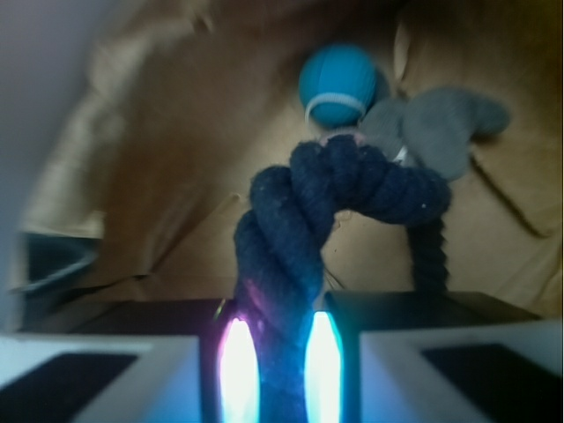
> Give me the range from the camera to pixel (174, 62). In mm, please.
117 millimetres
> Between pixel (160, 68) and pixel (518, 188), what's closest to the camera?
pixel (160, 68)
> Estimate the real-world distance between pixel (171, 141) and pixel (518, 188). In mm, please.
189 millimetres
